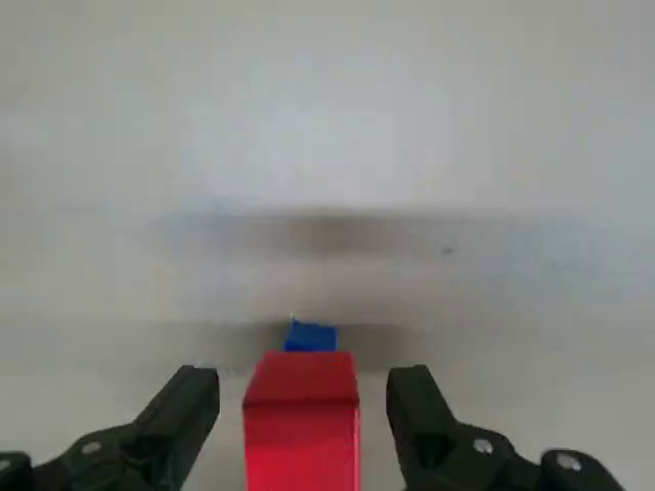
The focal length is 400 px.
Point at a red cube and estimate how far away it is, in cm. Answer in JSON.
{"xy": [302, 419], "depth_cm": 15.9}
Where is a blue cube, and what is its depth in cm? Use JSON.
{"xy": [309, 336], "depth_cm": 25.4}
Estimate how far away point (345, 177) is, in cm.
25.3
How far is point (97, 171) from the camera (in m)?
0.253
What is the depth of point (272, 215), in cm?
25.7
